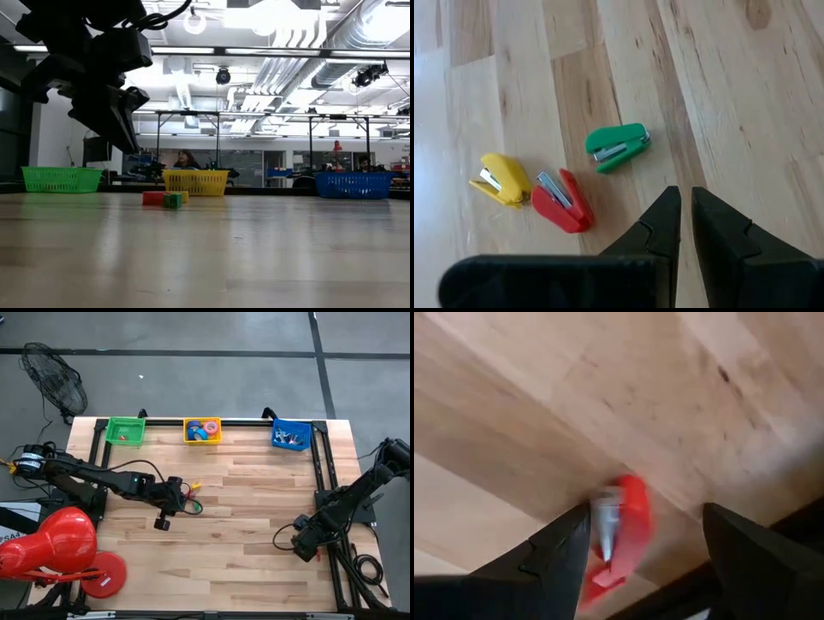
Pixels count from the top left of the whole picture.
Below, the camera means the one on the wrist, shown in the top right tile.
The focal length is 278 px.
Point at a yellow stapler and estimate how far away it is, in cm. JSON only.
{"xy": [499, 179], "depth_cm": 17.5}
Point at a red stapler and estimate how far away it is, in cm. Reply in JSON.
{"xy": [563, 201], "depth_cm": 16.9}
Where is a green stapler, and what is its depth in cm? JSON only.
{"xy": [615, 147], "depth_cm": 17.2}
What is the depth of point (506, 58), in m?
0.212
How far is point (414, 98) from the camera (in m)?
0.215
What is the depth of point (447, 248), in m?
0.187
